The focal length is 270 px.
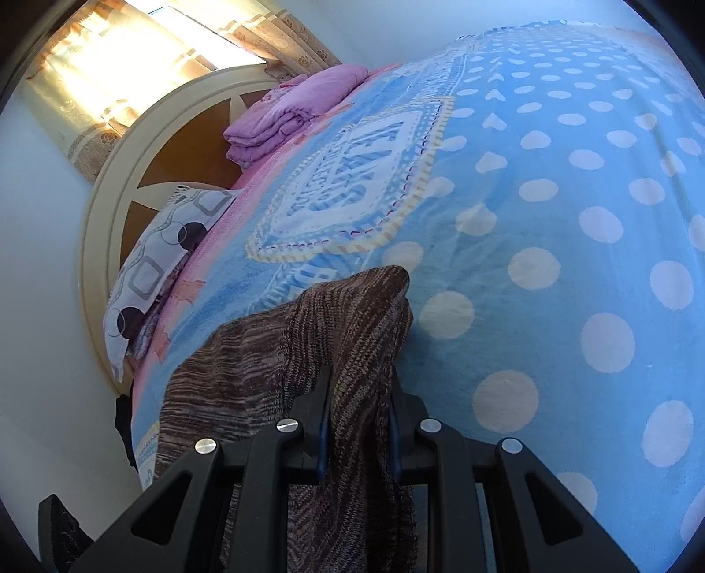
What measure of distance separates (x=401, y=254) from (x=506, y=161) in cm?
12.0

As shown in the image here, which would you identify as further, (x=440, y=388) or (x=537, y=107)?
(x=537, y=107)

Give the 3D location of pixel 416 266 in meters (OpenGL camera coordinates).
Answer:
(0.038, 0.023, -0.168)

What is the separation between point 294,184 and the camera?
0.42m

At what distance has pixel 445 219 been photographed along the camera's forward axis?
175mm

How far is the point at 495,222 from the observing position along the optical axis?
0.493 feet

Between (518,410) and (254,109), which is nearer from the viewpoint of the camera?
(518,410)

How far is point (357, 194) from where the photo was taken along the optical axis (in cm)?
26.3

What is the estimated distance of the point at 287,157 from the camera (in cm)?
56.1

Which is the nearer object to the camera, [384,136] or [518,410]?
[518,410]

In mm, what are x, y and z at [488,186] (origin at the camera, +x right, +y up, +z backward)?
(97, 85, -168)

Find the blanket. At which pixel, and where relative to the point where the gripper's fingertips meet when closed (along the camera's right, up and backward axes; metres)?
[573, 221], offset (0.128, 0.085, 0.013)

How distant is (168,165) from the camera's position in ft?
2.45

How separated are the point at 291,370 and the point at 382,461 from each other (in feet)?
0.19

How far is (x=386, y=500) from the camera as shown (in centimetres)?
7.6

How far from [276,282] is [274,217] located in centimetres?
16.1

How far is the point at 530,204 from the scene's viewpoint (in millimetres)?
140

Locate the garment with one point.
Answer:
[353, 318]

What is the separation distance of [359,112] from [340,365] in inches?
22.04
